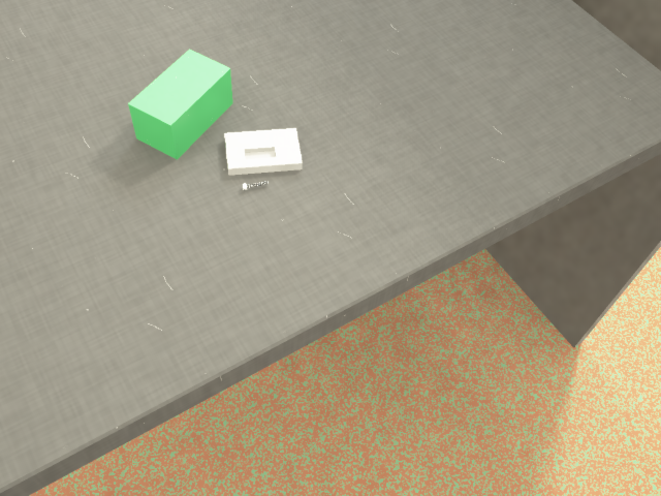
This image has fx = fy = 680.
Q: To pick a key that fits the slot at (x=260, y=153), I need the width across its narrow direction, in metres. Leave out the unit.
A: 0.012
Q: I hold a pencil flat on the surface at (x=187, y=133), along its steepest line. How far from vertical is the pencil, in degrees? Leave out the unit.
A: 0
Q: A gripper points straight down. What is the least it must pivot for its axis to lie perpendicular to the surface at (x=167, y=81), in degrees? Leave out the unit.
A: 0
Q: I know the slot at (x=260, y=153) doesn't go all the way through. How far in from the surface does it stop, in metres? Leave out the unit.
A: 0.005
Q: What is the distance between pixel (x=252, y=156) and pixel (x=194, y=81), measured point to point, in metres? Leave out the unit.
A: 0.080
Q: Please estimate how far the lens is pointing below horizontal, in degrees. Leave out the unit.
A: 55
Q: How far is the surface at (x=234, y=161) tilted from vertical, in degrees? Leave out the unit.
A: 90
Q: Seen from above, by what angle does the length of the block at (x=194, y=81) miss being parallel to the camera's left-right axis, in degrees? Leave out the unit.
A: 59
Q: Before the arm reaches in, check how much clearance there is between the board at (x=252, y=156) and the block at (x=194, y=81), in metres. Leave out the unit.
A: 0.020
